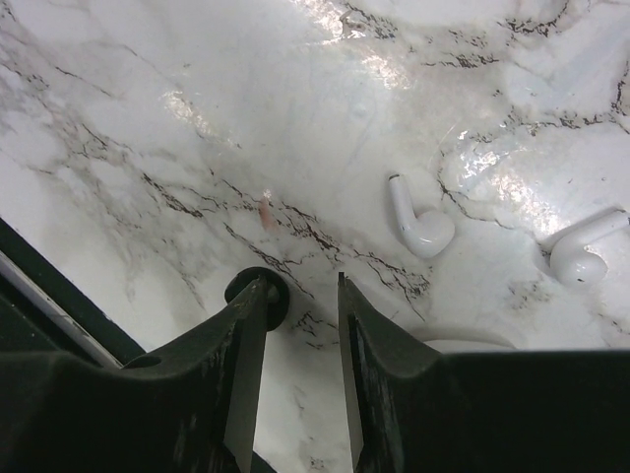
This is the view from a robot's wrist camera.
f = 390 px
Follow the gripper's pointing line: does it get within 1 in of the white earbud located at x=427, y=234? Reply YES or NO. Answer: NO
